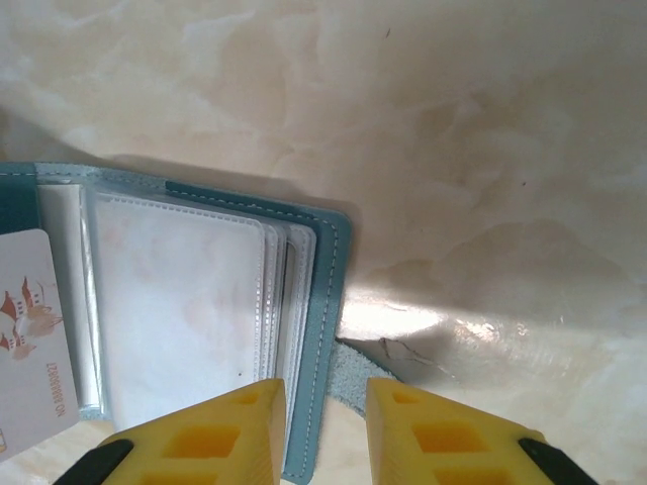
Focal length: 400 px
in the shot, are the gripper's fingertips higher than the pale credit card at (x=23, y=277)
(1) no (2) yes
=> (1) no
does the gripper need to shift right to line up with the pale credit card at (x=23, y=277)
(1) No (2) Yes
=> (1) No
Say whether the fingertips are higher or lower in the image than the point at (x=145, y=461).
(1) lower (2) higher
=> (2) higher
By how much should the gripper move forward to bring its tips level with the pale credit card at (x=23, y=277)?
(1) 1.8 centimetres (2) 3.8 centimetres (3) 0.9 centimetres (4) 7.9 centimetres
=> (2) 3.8 centimetres
